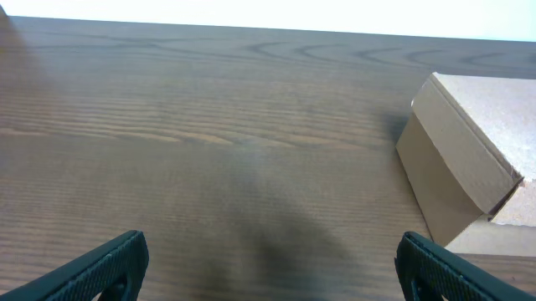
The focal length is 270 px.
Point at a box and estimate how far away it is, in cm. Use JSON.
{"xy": [466, 145], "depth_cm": 20.1}
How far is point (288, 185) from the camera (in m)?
0.280
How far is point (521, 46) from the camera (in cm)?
54.7
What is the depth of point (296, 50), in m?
0.496
